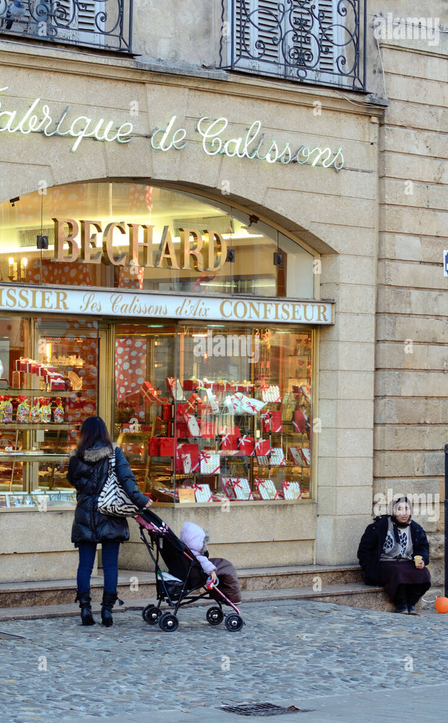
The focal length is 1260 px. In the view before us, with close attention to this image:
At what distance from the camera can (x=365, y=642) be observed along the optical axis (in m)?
10.7

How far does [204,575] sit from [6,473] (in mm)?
2507

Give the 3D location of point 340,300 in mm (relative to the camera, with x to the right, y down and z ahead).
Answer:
(1255, -659, 13662)

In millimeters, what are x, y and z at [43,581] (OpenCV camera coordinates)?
(-1675, 2040, 11693)

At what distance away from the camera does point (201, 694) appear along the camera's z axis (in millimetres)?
8375

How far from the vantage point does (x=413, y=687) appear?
351 inches

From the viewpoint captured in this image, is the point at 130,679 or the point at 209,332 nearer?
the point at 130,679

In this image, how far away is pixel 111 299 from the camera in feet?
40.2

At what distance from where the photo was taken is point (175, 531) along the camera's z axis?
12585 mm

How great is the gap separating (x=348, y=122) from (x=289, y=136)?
0.84m

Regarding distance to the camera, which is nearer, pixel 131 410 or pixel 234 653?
pixel 234 653

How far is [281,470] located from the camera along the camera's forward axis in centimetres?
1374

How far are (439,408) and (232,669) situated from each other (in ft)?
18.9

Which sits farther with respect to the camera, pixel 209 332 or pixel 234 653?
pixel 209 332

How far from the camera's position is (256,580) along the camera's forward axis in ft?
41.9

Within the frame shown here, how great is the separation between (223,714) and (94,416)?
4279mm

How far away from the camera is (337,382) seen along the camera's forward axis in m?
13.6

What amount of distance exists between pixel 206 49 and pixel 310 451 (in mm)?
4401

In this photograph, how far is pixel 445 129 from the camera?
47.4 feet

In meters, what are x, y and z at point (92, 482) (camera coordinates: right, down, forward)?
(-1.11, 1.02, 10.66)

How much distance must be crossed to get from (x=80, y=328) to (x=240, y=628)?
3.50 metres
